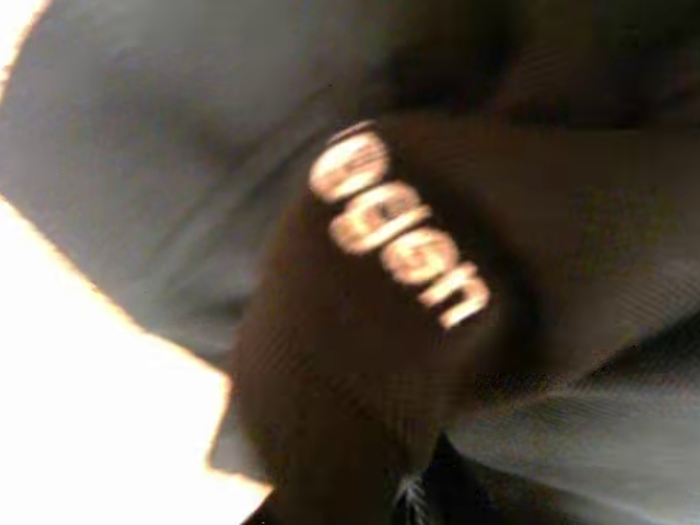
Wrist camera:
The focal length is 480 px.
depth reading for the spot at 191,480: 23.3 centimetres
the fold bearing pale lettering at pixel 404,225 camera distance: 9.7 centimetres
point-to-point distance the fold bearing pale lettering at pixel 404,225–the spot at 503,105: 3.3 centimetres
